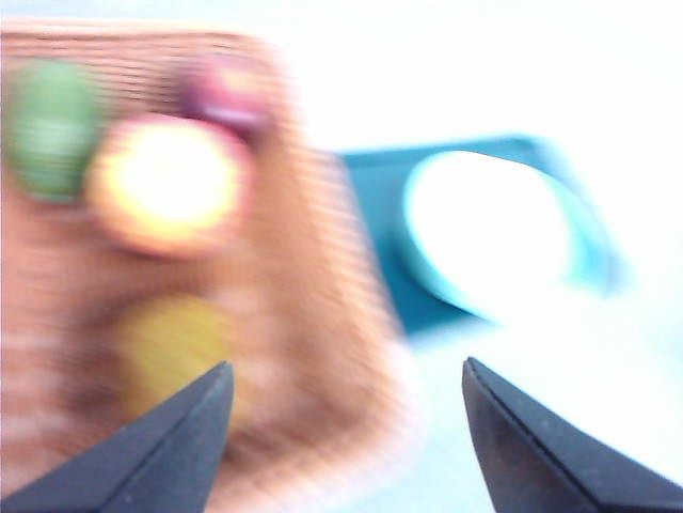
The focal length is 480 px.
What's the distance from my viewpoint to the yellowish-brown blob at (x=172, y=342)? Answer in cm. around 22.5 centimetres
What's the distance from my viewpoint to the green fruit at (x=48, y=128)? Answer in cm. around 25.0 centimetres
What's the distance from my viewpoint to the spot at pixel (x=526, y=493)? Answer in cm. around 8.8 centimetres
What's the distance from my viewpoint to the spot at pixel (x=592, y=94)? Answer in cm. around 52.9 centimetres
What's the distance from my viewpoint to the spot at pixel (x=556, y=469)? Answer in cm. around 7.7 centimetres
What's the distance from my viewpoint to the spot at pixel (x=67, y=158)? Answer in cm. around 25.4 centimetres
